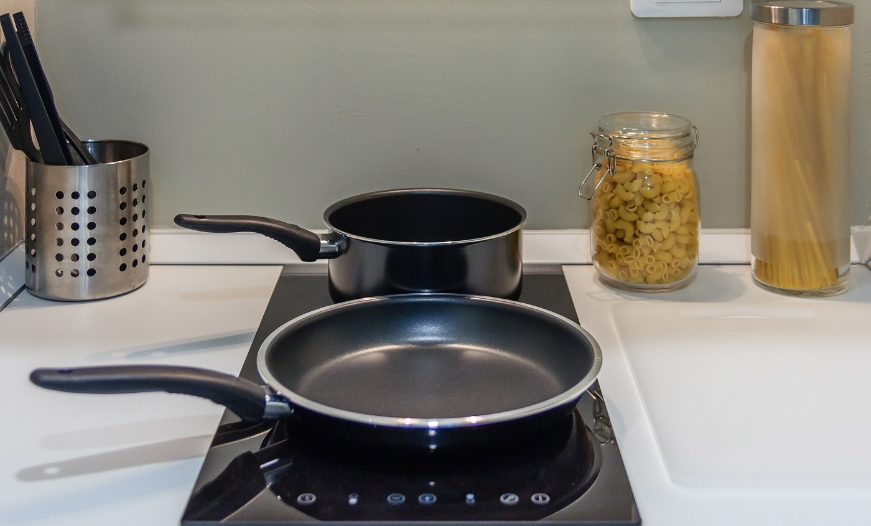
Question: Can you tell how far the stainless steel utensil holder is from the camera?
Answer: Estimated at 128 cm.

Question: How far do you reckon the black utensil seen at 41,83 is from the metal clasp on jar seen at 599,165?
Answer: Straight line: 53 cm.

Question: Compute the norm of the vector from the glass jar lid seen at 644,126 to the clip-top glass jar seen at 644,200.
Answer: Approximately 8 cm.

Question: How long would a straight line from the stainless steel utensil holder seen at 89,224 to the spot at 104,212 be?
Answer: I get 2 cm.

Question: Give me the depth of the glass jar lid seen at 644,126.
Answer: Maybe 131 cm.

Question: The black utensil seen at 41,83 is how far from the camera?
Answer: About 124 cm from the camera.

